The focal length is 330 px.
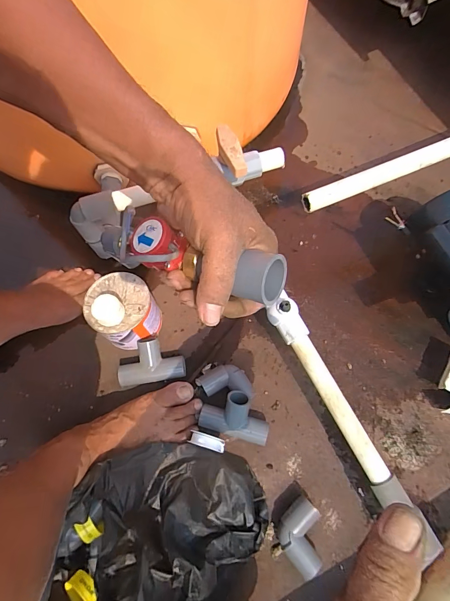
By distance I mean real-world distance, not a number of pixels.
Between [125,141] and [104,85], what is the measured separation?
3.6 cm

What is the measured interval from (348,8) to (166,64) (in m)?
0.66

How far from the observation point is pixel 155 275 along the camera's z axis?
1.981ft

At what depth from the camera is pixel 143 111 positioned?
0.776 feet

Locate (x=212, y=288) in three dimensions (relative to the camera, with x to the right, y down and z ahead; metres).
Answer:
(-0.009, -0.009, 0.239)

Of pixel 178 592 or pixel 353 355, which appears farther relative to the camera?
pixel 353 355

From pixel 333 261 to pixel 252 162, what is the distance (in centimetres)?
25.7

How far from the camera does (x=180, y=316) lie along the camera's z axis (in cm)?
57.8

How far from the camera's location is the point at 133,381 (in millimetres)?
514

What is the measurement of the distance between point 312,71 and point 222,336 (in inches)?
28.19

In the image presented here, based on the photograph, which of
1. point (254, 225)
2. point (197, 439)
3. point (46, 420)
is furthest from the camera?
point (46, 420)

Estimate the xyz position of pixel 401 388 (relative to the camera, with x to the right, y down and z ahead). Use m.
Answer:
(0.277, 0.138, 0.519)

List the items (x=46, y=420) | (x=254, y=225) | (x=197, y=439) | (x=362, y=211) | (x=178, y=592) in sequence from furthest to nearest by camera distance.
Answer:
(x=362, y=211) → (x=46, y=420) → (x=197, y=439) → (x=178, y=592) → (x=254, y=225)

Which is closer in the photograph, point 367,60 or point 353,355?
point 353,355

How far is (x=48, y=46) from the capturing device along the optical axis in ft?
0.69

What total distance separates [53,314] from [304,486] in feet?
1.54

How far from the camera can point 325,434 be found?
49.9 centimetres

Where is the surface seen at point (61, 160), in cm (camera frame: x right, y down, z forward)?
(-28.1, -24.1, 56.9)

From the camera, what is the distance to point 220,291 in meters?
0.24

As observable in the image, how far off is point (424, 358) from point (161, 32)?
0.59m

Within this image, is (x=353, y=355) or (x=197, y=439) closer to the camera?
(x=197, y=439)

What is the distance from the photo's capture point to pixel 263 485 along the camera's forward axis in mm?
474

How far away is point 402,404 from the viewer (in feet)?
1.68
